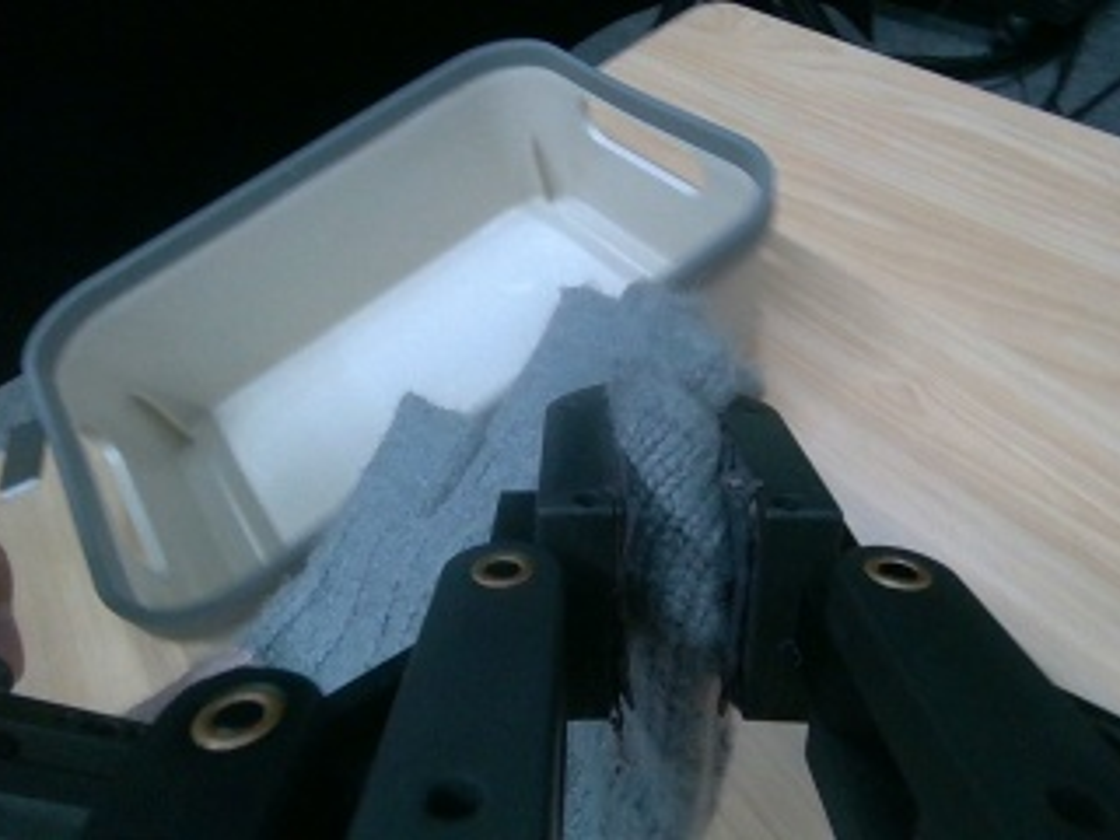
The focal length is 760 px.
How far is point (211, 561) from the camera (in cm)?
30.6
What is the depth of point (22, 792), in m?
0.103
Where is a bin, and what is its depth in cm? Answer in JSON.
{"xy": [155, 299], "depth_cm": 33.9}
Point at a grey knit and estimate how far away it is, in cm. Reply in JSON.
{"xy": [663, 456], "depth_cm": 8.9}
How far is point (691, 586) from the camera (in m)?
0.082
